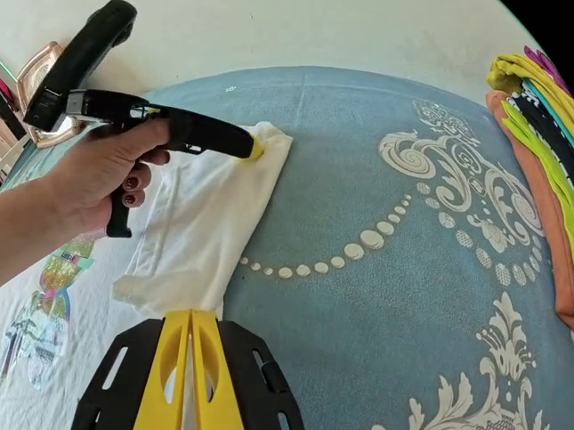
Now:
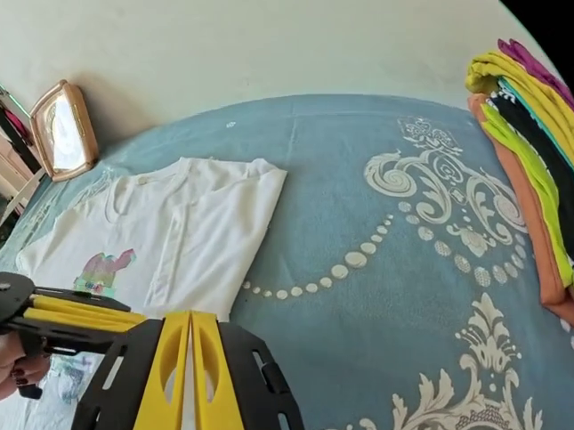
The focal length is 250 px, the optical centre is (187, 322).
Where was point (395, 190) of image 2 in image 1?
[413, 170]
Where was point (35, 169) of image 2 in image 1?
[19, 135]
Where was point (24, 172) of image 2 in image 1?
[8, 138]
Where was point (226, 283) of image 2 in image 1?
[221, 257]
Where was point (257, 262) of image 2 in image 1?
[257, 235]
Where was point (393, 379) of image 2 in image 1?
[410, 381]
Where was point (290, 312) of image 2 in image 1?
[295, 293]
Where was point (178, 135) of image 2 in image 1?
[173, 99]
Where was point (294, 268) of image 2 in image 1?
[300, 244]
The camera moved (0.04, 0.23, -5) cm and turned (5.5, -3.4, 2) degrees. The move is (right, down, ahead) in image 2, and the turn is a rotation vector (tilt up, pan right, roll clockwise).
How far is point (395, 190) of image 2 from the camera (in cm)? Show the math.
In image 1: (413, 170)
Lens distortion: too large to triangulate
Depth ≈ 27.7 cm
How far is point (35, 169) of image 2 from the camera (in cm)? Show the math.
In image 1: (19, 135)
Lens distortion: too large to triangulate
Depth ≈ 137.3 cm
